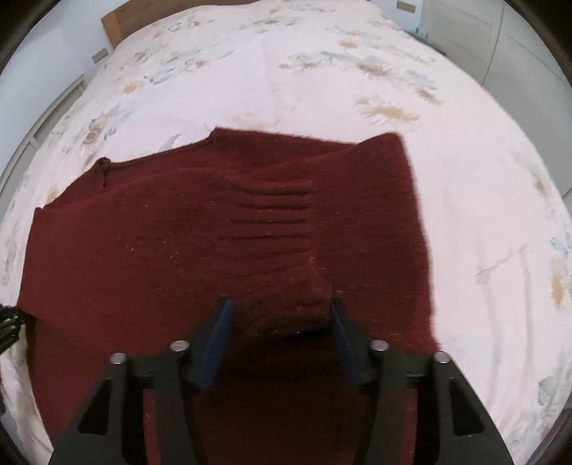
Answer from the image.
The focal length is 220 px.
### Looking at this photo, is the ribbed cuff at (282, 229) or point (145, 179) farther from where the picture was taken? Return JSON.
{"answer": "point (145, 179)"}

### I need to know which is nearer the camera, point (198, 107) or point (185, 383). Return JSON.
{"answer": "point (185, 383)"}

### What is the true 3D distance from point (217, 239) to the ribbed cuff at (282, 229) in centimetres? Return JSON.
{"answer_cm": 4.6}

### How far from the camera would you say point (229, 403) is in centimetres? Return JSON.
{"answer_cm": 10.5}

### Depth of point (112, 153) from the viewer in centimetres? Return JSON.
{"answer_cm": 23.3}

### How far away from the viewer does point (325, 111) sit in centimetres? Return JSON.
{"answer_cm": 21.7}

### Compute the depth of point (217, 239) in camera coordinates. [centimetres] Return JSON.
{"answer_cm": 15.0}

